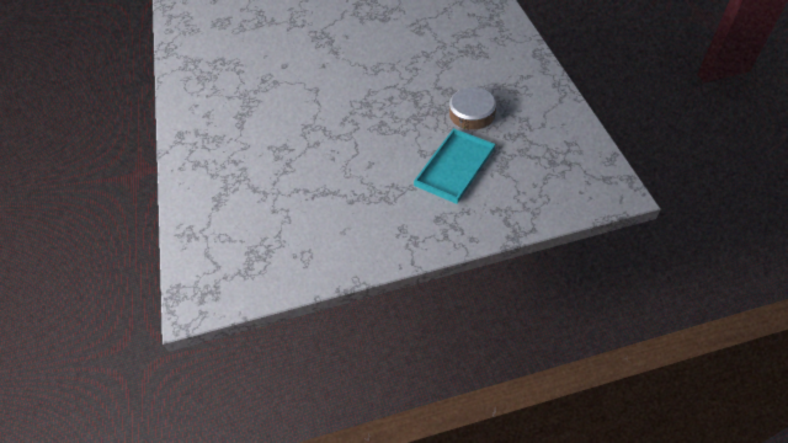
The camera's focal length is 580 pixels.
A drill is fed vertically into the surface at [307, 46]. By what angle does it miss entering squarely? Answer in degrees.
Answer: 0°.
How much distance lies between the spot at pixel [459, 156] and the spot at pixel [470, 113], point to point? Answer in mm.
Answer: 83 millimeters.
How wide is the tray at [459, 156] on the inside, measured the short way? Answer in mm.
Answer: 76 millimeters.
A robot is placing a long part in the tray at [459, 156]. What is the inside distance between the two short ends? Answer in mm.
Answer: 133 millimeters.
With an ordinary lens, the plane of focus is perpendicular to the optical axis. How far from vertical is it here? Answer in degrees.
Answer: 54°.
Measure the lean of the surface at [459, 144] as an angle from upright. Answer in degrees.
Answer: 89°.
